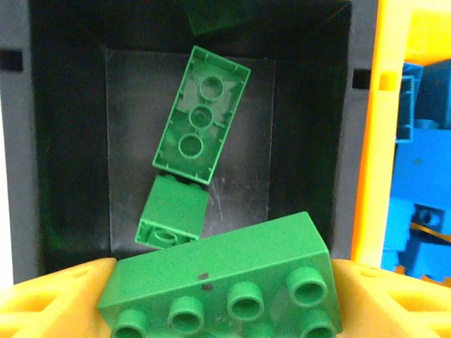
From the camera's view, is my hand to the right of the green lego at (171, 221)? Answer in JSON.
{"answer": true}

To reach the small green plastic brick at (213, 81), which way would the black container at (91, 72) need to slide across the image, right or left? Answer in JSON.
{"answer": "right"}

To reach the green lego at (171, 221) in this image, which way should the black container at (91, 72) go vertically? Answer in JSON.
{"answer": "down"}

In the picture, does the path from the small green plastic brick at (213, 81) to the green lego at (171, 221) go down or up? Answer in JSON.
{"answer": "down"}

